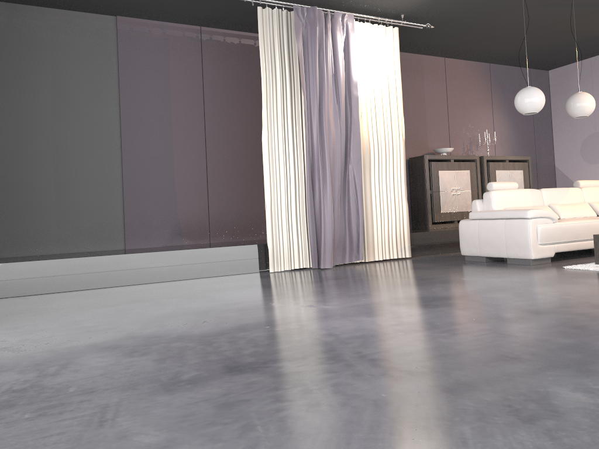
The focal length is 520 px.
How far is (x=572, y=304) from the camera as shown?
293 centimetres

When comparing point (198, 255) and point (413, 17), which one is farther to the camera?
point (413, 17)

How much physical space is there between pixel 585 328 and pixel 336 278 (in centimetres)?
252

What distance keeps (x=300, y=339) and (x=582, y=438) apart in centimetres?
134

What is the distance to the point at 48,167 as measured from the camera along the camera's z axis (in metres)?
5.60

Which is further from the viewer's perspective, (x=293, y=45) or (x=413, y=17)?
(x=413, y=17)

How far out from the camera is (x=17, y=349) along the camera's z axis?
2489 millimetres

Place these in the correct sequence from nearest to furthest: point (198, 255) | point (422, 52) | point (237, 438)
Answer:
point (237, 438), point (198, 255), point (422, 52)

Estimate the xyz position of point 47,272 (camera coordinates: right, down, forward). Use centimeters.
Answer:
(-225, 65, 463)

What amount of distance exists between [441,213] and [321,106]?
2892mm

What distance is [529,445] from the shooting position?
1232 mm

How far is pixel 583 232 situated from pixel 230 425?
16.0 ft

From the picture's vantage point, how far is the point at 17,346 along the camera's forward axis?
257cm

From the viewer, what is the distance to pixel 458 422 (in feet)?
4.54

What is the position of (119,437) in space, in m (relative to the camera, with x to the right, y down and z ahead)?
(-0.49, 0.64, 1.40)

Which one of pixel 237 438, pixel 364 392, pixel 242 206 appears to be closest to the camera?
pixel 237 438

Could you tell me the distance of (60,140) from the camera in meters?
5.67

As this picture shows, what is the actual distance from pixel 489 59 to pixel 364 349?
24.7 feet

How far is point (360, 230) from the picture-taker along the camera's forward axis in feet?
18.9

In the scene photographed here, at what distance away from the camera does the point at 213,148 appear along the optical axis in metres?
6.44

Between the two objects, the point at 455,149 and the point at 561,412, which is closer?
the point at 561,412

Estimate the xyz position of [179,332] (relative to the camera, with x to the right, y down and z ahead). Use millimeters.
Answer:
(-621, 696, 2691)

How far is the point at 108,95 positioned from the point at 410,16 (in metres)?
3.77
